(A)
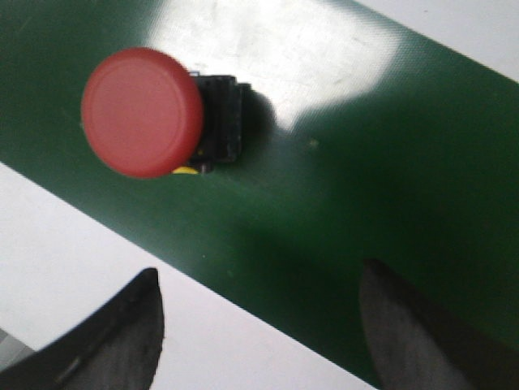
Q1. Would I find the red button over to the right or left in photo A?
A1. left

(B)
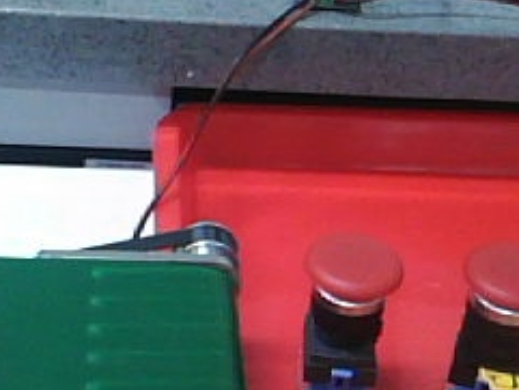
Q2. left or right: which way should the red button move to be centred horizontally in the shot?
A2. left

